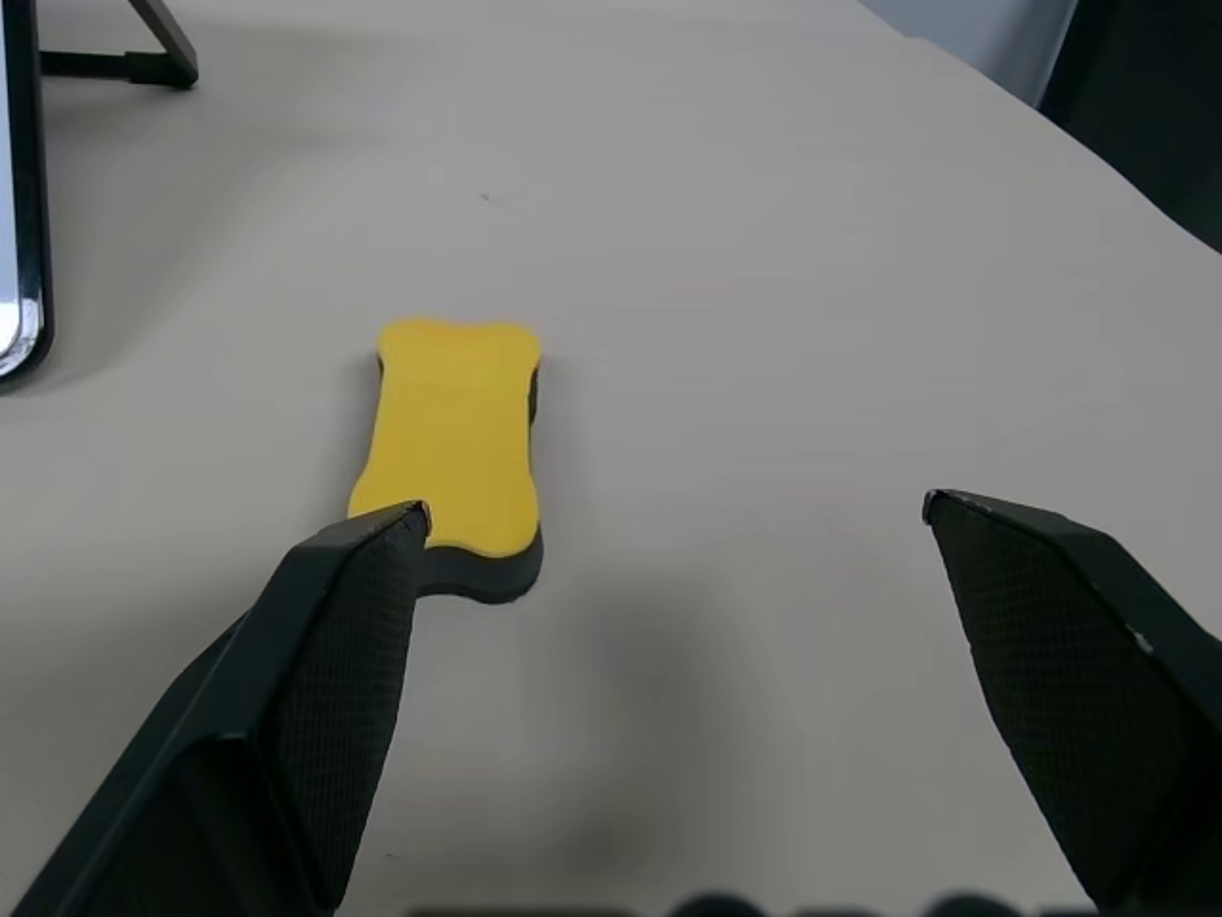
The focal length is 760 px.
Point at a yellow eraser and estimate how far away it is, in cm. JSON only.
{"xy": [455, 405], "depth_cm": 15.5}
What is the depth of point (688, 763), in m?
0.125
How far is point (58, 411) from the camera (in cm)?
16.0
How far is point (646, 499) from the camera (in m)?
0.165
